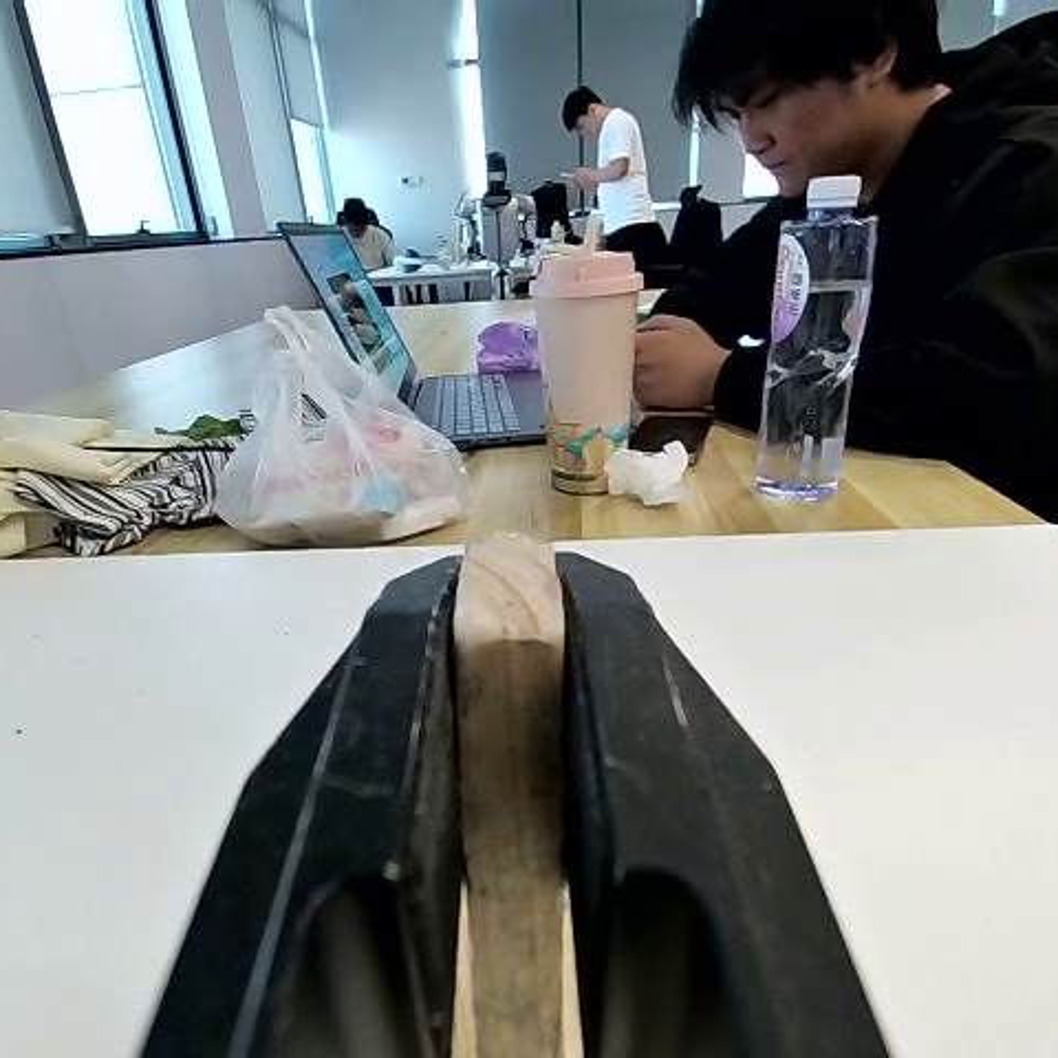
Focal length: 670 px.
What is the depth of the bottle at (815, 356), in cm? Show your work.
Actual size ~ 22.3 cm
Endpoints: (800, 499), (834, 177)
Size in pixels = sqrt((834 - 800)**2 + (499 - 177)**2) = 324 px
Distance from the camera = focal length * actual size / size in pixels = 670 * 22.3 / 324 = 46.1 cm
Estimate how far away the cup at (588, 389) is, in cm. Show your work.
Actual size ~ 18.7 cm
Endpoints: (588, 254), (588, 494)
Size in pixels = 494 - 254 = 240 px
Distance from the camera = focal length * actual size / size in pixels = 670 * 18.7 / 240 = 52.2 cm
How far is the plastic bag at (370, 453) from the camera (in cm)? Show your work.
Actual size ~ 17.0 cm
Endpoints: (257, 420), (466, 482)
Size in pixels = sqrt((466 - 257)**2 + (482 - 420)**2) = 218 px
Distance from the camera = focal length * actual size / size in pixels = 670 * 17.0 / 218 = 52.2 cm
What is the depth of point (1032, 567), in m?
0.386
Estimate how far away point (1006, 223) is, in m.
0.563
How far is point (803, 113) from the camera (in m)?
0.707
